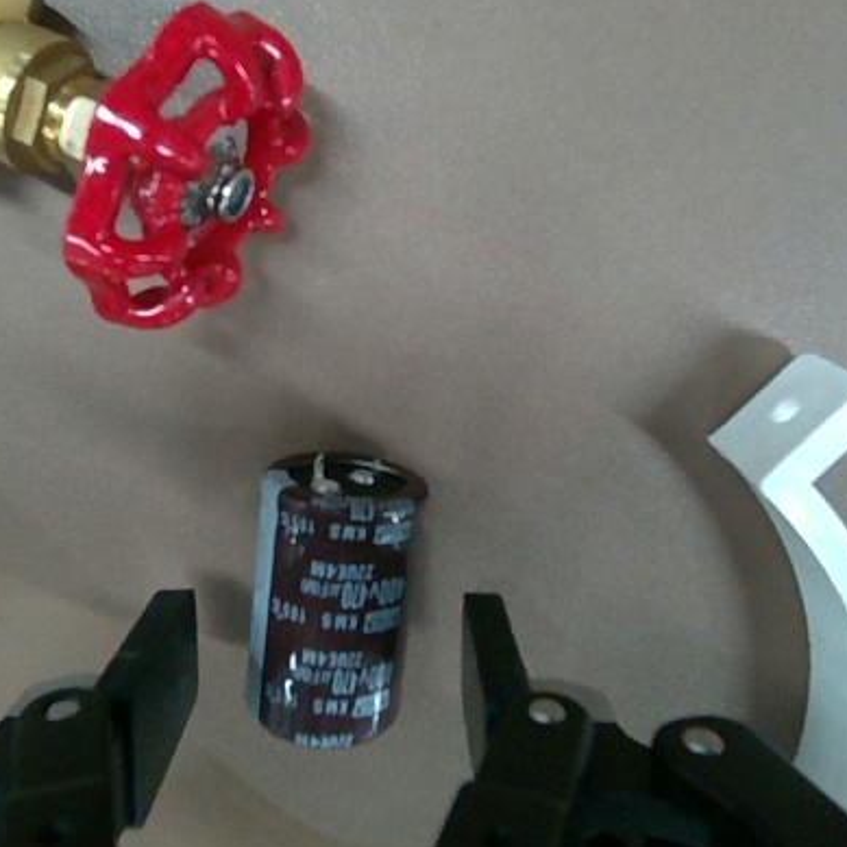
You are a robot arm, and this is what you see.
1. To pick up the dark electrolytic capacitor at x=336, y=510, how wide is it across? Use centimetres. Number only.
2.7
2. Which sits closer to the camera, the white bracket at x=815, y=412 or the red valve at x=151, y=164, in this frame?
red valve
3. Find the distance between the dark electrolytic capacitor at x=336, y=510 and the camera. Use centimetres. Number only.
14.2
